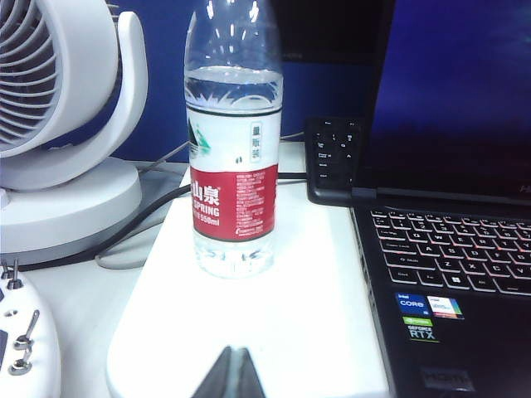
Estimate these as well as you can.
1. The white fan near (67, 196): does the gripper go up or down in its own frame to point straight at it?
down
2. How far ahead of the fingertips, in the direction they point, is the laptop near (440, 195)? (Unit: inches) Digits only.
10.5
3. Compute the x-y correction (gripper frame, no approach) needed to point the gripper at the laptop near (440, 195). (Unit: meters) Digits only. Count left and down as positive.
[-0.173, 0.098]
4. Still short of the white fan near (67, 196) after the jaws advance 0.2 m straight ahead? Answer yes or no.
yes
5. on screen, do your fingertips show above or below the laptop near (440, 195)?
below
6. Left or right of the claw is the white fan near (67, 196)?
left
